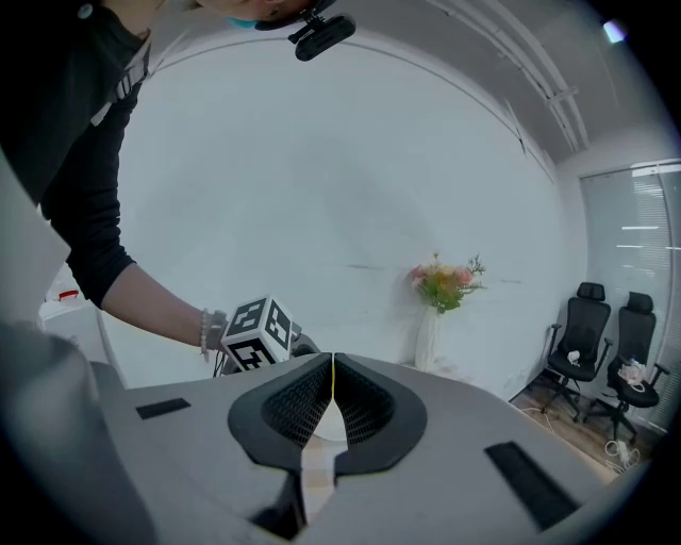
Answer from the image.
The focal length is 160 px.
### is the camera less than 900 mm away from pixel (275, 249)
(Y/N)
Y.

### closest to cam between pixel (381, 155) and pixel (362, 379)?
That's pixel (362, 379).

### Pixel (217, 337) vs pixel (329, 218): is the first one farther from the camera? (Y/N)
N.

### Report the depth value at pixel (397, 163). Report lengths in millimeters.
The camera is 427 mm from pixel (397, 163).

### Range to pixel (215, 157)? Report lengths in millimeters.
339 mm.

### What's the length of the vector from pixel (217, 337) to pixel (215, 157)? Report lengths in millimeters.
That's roughly 502 mm.

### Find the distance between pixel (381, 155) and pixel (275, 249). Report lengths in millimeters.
My estimate is 418 mm.

